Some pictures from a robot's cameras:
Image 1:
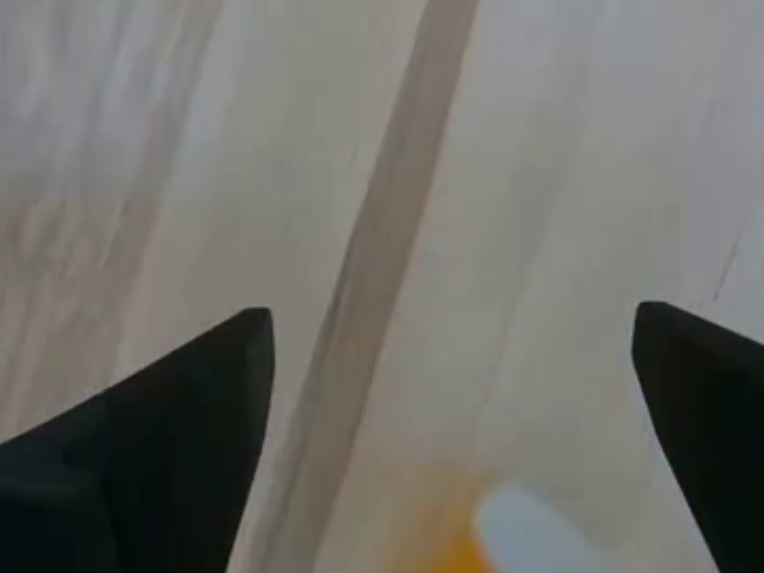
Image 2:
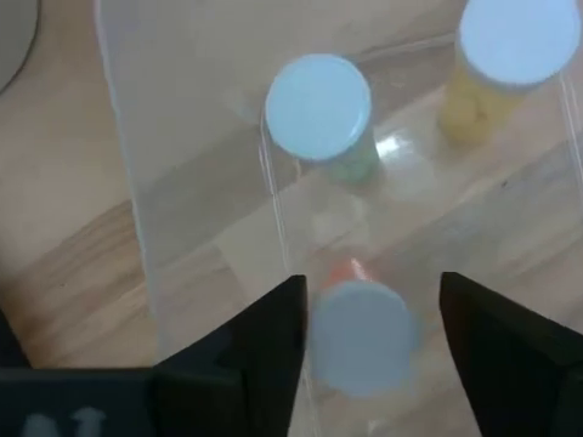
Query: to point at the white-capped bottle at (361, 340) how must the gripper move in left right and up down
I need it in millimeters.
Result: 2 mm left, then 17 mm down.
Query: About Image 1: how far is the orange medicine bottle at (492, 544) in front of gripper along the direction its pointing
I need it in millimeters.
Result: 36 mm.
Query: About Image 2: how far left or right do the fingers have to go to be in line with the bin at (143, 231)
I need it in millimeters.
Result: 93 mm left.
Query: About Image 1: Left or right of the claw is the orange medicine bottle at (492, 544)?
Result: Right.
